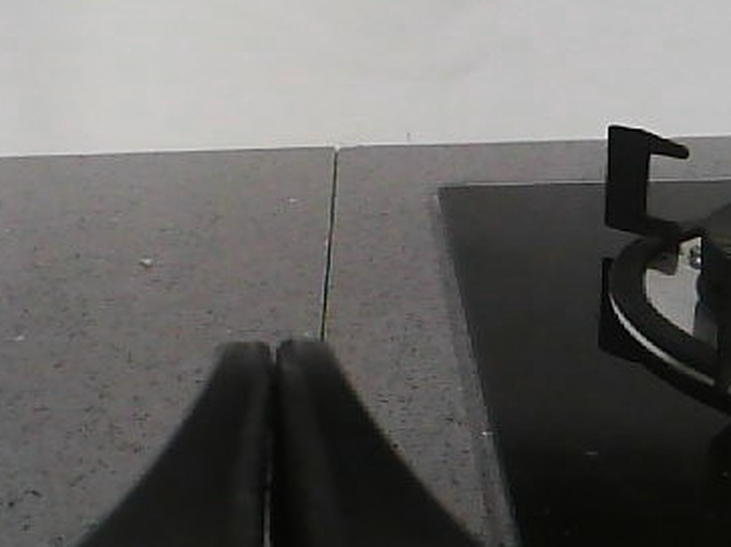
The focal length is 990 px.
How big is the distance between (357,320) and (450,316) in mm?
42

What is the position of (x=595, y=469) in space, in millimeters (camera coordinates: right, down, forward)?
(76, 65, 352)

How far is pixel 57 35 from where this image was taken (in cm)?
65.0

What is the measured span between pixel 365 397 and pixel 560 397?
74 mm

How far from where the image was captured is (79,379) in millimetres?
420

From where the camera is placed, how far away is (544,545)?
0.32 meters

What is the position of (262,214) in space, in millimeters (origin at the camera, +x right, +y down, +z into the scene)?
(-60, -35, 582)

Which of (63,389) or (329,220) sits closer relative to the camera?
(63,389)

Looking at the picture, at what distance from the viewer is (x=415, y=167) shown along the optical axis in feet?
2.15

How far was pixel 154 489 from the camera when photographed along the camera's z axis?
8.4 centimetres

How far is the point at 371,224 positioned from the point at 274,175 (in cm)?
9.6

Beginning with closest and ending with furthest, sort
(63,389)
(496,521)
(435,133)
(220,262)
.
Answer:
(496,521) → (63,389) → (220,262) → (435,133)

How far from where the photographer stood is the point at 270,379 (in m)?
0.11

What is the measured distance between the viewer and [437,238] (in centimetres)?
55.4

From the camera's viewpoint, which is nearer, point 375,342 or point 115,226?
point 375,342

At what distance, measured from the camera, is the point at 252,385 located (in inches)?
4.14

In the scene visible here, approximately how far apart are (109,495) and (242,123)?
0.39m

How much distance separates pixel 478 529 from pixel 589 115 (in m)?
0.41

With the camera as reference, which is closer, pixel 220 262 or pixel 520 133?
pixel 220 262

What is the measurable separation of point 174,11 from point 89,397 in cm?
33.1

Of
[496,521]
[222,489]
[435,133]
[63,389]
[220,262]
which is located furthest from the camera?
[435,133]

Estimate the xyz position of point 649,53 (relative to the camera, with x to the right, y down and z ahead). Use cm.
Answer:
(18.7, -14.7, 66.7)

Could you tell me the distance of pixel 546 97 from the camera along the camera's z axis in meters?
0.65
